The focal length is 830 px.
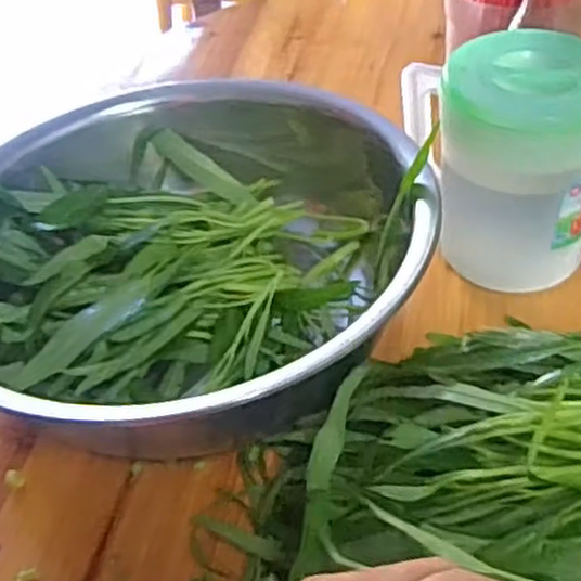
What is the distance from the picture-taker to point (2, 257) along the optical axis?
566 mm

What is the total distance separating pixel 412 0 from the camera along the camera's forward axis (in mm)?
900

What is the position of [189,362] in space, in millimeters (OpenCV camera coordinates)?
(-67, 48, 550)

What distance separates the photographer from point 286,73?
0.826 meters

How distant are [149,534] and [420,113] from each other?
332 millimetres

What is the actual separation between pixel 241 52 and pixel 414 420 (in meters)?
0.574

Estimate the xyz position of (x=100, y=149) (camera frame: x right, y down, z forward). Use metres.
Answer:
(-0.136, -0.101, 0.604)

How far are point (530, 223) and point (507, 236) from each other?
1.8 centimetres

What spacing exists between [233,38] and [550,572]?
2.337 ft

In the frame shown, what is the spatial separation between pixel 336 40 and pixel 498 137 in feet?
1.316

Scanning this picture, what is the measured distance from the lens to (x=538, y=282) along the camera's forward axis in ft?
1.906

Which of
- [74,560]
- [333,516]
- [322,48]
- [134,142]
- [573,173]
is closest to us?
[333,516]

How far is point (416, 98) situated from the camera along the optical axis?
576 mm

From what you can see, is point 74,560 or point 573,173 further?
point 573,173

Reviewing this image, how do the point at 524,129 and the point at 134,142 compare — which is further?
the point at 134,142

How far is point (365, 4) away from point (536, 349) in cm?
58.6

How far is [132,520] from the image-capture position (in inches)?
18.40

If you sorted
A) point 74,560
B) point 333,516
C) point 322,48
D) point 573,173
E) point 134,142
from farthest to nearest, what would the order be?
point 322,48 > point 134,142 > point 573,173 > point 74,560 > point 333,516

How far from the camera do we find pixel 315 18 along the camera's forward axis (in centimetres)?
90.2

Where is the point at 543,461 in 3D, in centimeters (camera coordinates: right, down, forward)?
(11.2, 7.5, 35.7)

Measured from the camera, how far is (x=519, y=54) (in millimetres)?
523

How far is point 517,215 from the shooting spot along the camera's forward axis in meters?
0.578

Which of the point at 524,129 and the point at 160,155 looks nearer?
the point at 524,129
